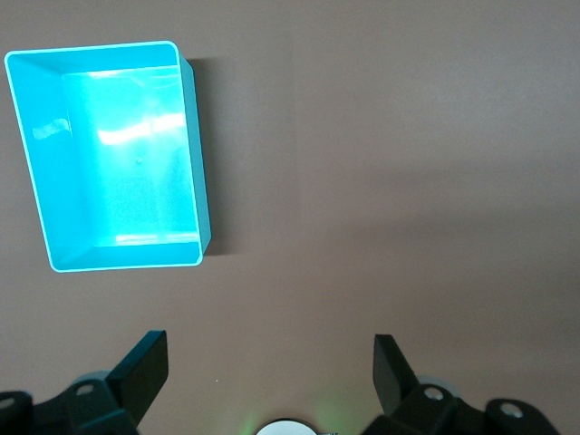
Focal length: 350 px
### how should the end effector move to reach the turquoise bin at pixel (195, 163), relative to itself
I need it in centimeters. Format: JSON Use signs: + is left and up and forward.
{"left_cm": 14.2, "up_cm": 11.8, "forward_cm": 39.3}

